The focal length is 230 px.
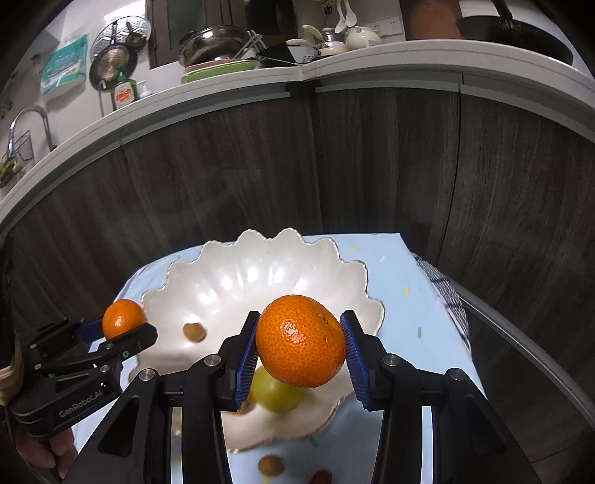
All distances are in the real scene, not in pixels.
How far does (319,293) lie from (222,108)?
422mm

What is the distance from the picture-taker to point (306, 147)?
0.545 metres

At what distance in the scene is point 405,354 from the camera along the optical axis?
8.58 inches

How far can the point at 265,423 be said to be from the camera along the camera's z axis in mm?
167

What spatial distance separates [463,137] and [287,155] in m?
0.409

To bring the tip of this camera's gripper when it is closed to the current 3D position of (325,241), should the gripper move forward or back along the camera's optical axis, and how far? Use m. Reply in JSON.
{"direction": "forward", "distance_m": 0.162}

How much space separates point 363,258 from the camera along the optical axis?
354 mm

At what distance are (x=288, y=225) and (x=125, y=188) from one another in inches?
17.12

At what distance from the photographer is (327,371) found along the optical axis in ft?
0.279

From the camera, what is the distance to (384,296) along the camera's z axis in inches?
11.34

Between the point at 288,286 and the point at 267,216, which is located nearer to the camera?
the point at 288,286

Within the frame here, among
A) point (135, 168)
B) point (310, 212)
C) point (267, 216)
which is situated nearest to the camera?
point (135, 168)

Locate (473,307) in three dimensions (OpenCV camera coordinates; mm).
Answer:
(305, 90, 313)

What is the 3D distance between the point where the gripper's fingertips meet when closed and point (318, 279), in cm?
16.6

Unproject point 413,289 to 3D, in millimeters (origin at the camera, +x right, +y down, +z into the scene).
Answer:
(153, 46, 284)

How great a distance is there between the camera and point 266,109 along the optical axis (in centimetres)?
44.2

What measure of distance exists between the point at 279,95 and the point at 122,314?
52.5 cm

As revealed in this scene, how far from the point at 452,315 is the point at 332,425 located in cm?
20.0

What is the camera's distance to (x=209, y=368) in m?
0.068

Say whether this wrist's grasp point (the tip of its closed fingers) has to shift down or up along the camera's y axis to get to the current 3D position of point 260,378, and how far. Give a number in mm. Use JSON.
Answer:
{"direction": "down", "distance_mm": 71}

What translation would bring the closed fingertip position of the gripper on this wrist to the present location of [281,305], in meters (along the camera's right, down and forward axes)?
(-0.010, -0.015, -0.031)

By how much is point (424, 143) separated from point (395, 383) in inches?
13.85

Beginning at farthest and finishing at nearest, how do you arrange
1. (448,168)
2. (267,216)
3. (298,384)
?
1. (267,216)
2. (448,168)
3. (298,384)

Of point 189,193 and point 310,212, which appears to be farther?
point 310,212

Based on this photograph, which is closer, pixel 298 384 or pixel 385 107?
pixel 298 384

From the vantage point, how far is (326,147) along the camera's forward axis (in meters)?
0.510

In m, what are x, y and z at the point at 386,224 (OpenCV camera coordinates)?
(0.177, -0.066, 0.450)
